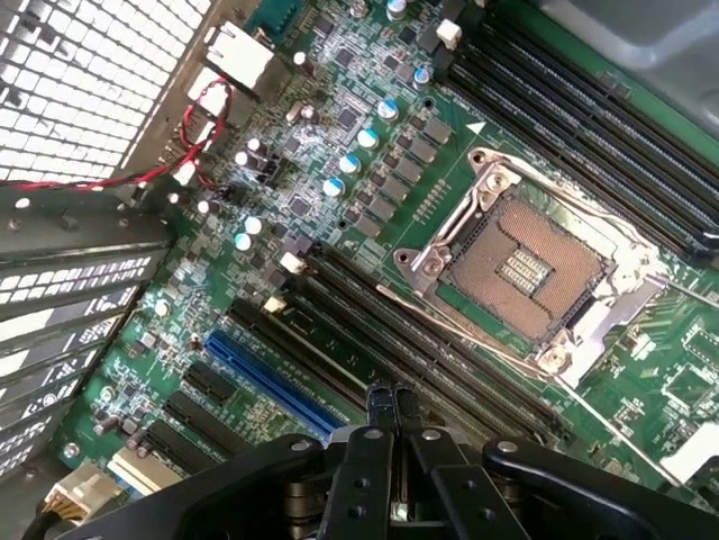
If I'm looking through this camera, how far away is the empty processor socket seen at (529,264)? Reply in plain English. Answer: Roughly 0.199 m.
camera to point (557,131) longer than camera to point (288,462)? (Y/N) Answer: Y
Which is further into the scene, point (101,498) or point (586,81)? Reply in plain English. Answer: Point (101,498) is further.
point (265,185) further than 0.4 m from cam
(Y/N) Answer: N
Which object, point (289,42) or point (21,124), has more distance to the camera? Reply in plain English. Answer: The more distant is point (289,42).
